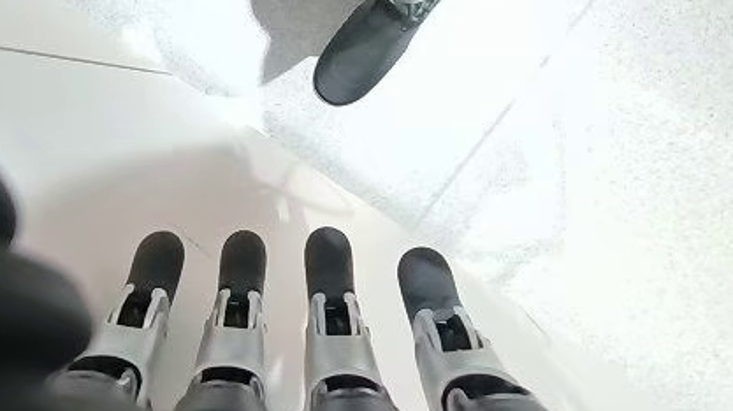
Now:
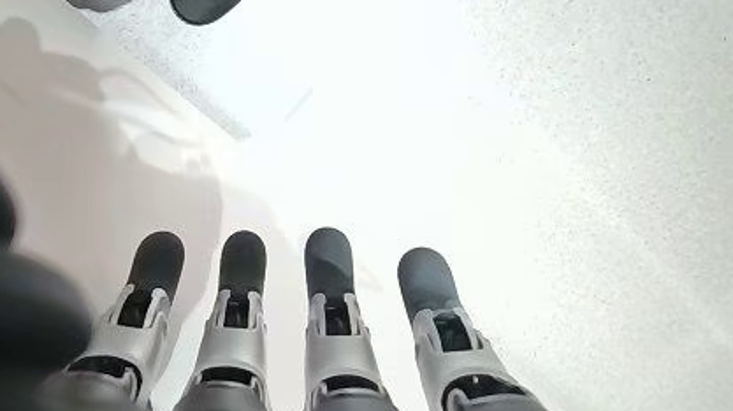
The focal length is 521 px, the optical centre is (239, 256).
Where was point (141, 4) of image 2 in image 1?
[285, 92]
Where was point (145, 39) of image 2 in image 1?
[290, 126]
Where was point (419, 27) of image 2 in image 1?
[597, 75]
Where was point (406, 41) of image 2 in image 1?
[583, 92]
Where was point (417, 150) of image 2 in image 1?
[608, 211]
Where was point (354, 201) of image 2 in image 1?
[531, 273]
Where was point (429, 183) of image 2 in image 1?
[628, 249]
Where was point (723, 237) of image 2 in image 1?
out of view
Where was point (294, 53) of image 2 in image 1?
[448, 120]
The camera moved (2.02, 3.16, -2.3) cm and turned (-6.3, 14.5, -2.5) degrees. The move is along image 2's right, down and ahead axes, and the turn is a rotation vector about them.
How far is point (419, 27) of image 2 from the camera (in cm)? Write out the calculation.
In image 1: (597, 75)
Lens distortion: small
With the camera's turn undone = (597, 75) rotated by (6.3, -14.5, 2.5) degrees = (446, 48)
Parallax in x = 446 - 419 = 27 px
Pixels from centre = 446 - 239 = 207 px
Depth = (focal length * move right - pixels from centre * move ahead) / parallax = (521 * 2.02 - 207 * (-2.3)) / 27 = (1052.42 - (-476.1)) / 27 = 1528.52 / 27 = 56.6 cm
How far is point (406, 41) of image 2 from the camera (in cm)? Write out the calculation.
In image 1: (583, 92)
Lens distortion: small
With the camera's turn undone = (583, 92) rotated by (6.3, -14.5, 2.5) degrees = (433, 62)
Parallax in x = 433 - 406 = 27 px
Pixels from centre = 433 - 239 = 194 px
Depth = (focal length * move right - pixels from centre * move ahead) / parallax = (521 * 2.02 - 194 * (-2.3)) / 27 = (1052.42 - (-446.2)) / 27 = 1498.62 / 27 = 55.5 cm
